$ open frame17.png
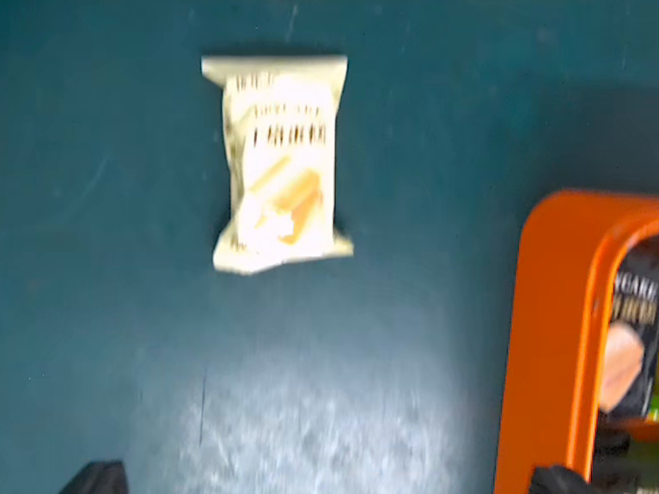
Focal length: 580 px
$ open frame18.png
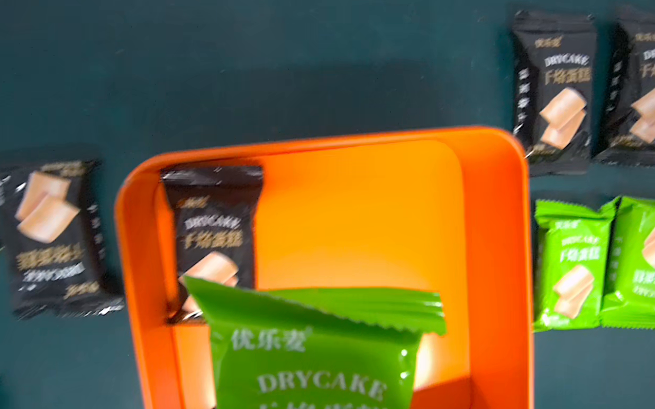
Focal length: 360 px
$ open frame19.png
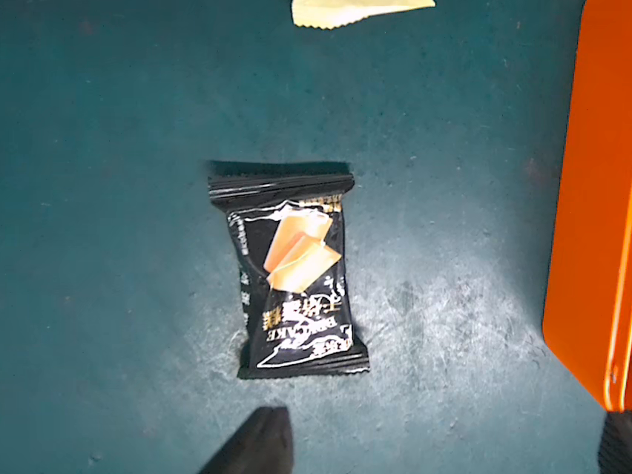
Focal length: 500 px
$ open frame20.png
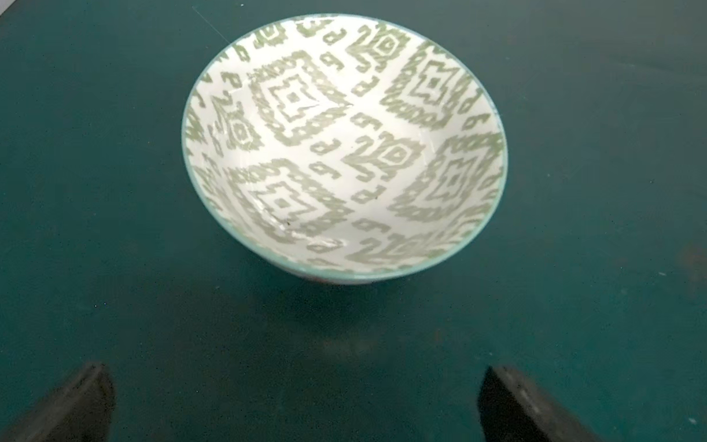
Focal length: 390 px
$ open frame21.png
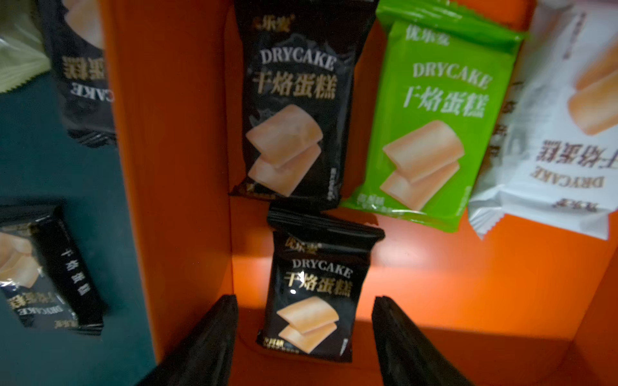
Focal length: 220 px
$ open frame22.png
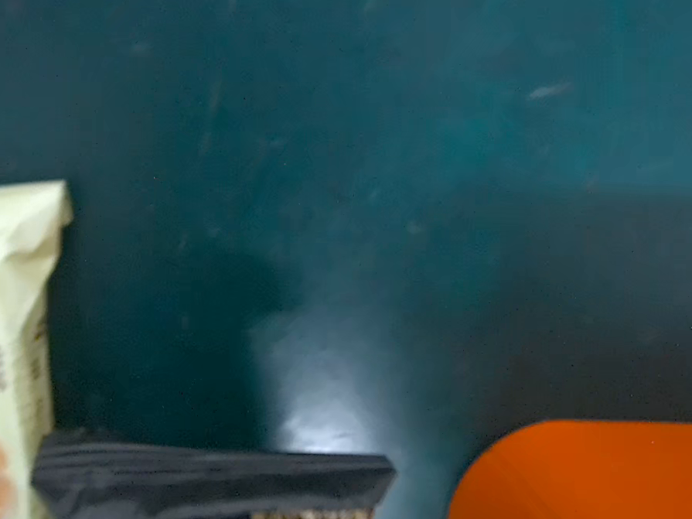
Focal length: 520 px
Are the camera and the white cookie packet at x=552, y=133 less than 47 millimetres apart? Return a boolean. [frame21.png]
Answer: false
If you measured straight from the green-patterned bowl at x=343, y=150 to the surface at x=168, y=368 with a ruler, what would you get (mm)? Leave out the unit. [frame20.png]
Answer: 113
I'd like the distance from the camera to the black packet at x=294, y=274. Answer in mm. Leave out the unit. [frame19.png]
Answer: 203
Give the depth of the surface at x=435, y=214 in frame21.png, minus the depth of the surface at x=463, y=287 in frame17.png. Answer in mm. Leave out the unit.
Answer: -158
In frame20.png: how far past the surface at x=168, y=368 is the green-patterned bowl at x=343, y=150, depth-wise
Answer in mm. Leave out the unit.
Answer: 44
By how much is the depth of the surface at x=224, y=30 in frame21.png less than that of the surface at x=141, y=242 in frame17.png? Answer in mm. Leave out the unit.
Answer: 138
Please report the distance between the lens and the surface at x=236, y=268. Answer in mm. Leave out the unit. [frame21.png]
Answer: 118
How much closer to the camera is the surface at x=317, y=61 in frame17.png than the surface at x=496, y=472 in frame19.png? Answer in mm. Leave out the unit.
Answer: 44
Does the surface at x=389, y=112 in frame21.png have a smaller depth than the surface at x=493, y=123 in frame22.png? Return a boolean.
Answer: true
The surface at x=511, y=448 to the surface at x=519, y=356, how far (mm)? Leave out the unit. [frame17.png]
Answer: 35
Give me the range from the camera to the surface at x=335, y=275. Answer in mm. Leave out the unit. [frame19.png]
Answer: 205
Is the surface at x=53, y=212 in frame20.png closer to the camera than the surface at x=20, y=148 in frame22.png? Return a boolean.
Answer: false
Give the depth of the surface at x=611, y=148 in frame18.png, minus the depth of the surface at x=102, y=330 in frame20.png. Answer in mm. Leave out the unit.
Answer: 82
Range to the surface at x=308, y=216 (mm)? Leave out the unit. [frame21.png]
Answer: 95
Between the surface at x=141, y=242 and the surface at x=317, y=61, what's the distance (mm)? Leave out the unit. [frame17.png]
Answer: 94
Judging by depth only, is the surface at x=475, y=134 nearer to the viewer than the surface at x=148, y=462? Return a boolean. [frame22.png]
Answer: false
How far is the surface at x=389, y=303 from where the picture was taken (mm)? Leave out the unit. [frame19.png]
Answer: 227
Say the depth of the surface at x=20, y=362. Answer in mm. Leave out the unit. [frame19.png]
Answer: 223
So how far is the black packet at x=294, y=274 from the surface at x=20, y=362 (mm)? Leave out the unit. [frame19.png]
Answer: 101
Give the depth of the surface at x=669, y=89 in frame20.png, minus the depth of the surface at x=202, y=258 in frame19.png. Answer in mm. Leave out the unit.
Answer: 36
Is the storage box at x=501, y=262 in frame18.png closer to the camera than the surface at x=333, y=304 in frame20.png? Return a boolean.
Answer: false
